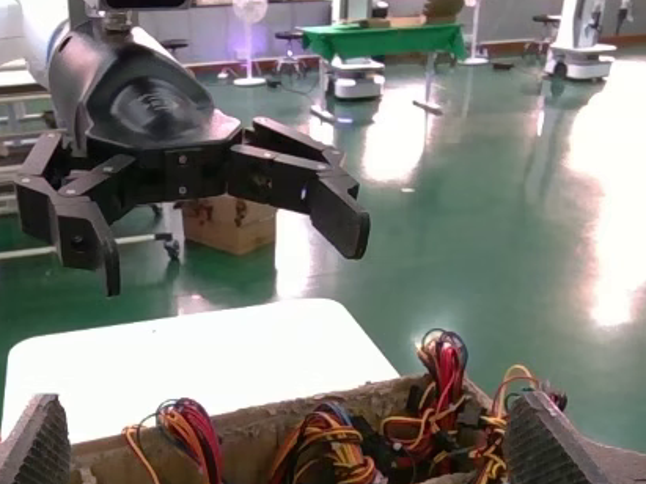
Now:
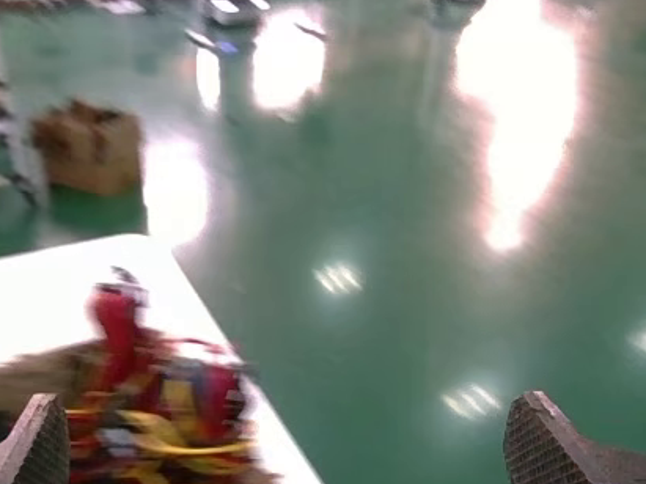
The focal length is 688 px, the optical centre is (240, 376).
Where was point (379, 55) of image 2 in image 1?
[492, 131]
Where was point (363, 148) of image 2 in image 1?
[480, 220]
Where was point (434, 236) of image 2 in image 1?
[551, 307]
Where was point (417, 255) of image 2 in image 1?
[534, 324]
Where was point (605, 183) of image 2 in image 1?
out of view
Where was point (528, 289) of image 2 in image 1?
out of view
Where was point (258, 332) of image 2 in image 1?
hidden
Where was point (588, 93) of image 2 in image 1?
out of view
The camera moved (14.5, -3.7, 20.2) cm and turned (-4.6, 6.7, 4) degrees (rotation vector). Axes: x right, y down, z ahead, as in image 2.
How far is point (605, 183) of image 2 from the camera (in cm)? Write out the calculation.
Match in image 1: out of view, so can't triangulate
Depth by eye ≈ 291.9 cm
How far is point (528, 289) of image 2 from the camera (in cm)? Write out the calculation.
Match in image 1: out of view, so can't triangulate
Depth by eye ≈ 229.4 cm
